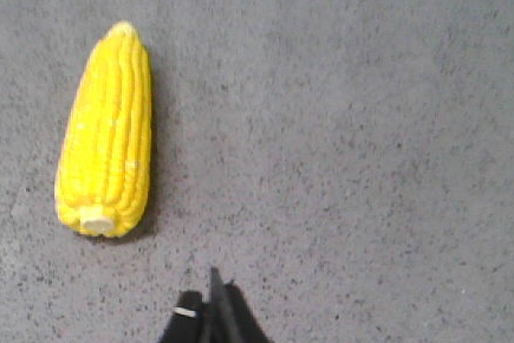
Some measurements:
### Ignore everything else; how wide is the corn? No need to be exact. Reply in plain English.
5 cm or so.

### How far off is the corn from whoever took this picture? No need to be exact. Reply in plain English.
Close to 31 cm.

